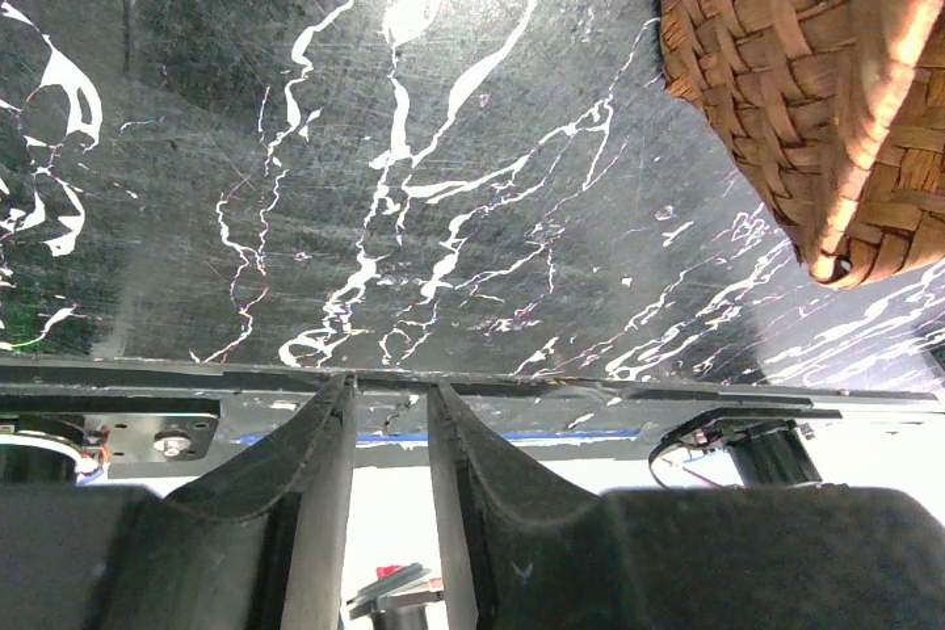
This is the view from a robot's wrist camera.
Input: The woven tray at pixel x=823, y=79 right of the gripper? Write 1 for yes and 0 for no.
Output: 1
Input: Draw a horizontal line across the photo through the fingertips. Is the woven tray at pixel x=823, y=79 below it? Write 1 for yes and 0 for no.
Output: 0
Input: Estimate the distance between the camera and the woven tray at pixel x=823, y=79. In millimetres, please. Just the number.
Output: 106
